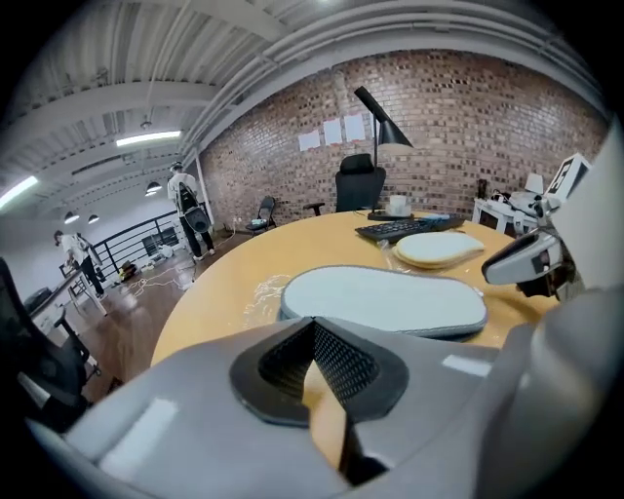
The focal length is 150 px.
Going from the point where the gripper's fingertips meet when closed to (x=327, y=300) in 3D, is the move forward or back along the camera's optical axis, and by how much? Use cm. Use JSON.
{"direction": "forward", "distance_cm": 5.7}

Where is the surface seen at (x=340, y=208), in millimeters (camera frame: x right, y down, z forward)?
(301, -410, 1462)

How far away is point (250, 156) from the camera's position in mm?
2287

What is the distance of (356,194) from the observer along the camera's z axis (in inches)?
52.16

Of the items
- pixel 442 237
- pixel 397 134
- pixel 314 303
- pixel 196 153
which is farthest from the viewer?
pixel 196 153

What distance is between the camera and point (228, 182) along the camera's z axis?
2.89 metres

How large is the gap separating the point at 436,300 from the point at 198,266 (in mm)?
2803

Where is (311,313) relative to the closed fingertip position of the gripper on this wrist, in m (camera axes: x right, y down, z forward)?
(-0.008, 0.019, 0.045)

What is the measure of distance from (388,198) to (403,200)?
3.754ft

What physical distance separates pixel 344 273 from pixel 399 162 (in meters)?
1.68

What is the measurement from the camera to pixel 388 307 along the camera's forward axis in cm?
14.4

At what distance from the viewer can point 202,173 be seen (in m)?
3.38

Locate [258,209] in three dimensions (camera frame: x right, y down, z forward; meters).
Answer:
(-1.018, -0.759, 2.717)

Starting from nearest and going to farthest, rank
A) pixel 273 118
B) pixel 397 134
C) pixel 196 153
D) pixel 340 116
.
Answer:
pixel 397 134, pixel 340 116, pixel 273 118, pixel 196 153

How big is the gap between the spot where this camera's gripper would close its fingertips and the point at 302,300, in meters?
0.07

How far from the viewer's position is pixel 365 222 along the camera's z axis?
1.823 ft

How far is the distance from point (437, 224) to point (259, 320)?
51.0 cm

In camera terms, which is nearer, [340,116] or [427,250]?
[427,250]

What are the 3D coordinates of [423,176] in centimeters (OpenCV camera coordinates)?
(115.9, -73.7, 121.7)

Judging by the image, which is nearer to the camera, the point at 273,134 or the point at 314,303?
the point at 314,303

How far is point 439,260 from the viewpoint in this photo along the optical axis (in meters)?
0.22

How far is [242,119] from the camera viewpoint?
201.3cm

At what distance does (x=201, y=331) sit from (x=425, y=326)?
288 millimetres

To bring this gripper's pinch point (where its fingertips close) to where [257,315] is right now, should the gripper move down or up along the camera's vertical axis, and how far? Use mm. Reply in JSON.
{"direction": "down", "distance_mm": 46}

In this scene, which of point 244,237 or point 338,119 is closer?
point 338,119

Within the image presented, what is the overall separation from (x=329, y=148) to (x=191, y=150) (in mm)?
4142

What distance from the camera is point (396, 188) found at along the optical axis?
1.42 m
